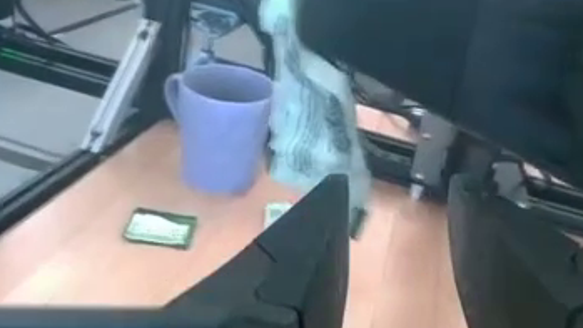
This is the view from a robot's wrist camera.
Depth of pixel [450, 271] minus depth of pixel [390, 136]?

approximately -209 millimetres

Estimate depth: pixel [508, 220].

approximately 81 millimetres

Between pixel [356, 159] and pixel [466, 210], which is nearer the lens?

pixel [466, 210]

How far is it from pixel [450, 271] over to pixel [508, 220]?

approximately 413 millimetres

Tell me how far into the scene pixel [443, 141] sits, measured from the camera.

approximately 574 millimetres

